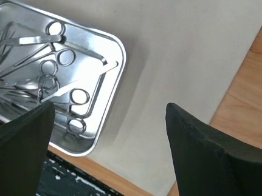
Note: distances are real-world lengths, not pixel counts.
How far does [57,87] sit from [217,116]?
219mm

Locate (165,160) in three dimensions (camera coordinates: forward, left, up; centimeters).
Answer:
(31.9, -4.5, -8.1)

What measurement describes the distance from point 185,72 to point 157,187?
6.14 inches

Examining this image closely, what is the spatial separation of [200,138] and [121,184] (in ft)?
0.896

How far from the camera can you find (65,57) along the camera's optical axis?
329 millimetres

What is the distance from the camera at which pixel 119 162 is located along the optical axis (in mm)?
333

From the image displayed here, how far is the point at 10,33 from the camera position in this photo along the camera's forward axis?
34.3cm

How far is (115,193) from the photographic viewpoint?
34.8 cm

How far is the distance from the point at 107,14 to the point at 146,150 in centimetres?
18.8

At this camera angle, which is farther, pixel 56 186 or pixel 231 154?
pixel 56 186

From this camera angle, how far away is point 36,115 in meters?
0.120

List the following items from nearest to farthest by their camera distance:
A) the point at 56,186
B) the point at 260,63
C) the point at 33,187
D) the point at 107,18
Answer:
the point at 33,187 < the point at 260,63 < the point at 107,18 < the point at 56,186

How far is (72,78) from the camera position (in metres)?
0.331

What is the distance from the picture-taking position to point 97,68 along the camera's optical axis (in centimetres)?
32.1

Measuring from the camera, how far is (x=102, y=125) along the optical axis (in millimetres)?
286

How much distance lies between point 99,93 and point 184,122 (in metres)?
0.224

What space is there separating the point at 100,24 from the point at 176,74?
12.0 centimetres

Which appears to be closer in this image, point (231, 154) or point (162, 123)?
point (231, 154)

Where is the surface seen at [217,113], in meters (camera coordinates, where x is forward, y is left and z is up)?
(0.298, -0.106, -0.018)

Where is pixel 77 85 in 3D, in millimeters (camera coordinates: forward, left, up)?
(330, 75, 17)

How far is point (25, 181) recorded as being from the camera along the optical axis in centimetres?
10.7

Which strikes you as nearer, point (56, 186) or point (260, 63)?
point (260, 63)

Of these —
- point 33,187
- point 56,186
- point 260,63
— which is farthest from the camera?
point 56,186
